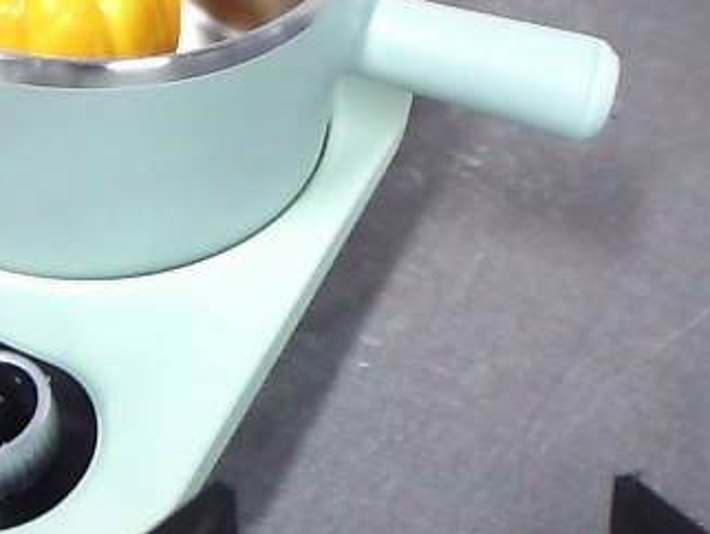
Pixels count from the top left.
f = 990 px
**Question:** Could you estimate how far the spot at (146, 124) is from the camera in metres?
**Answer:** 0.256 m, roughly.

**Question:** Find the real distance, not the image one, between the spot at (459, 146) and the spot at (404, 468). Measure in metres.
**Answer:** Estimated: 0.158 m.

**Question:** Of the spot at (459, 146) and the spot at (186, 325), which lies nearer to the camera?
**Answer:** The nearer one is the spot at (186, 325).

**Question:** Range to the spot at (65, 464) in metres?
**Answer:** Estimated at 0.264 m.

